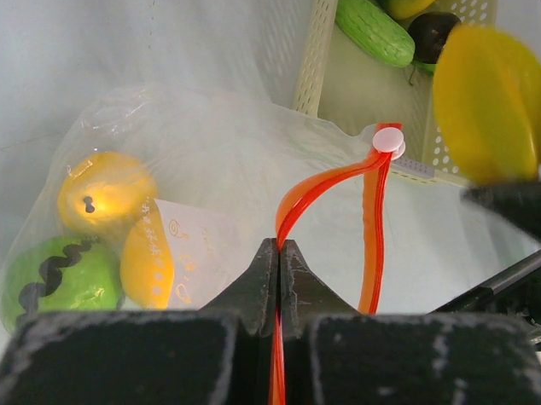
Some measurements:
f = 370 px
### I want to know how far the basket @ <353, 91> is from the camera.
~440 mm

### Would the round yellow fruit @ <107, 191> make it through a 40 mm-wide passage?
No

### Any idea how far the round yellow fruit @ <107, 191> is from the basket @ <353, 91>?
~300 mm

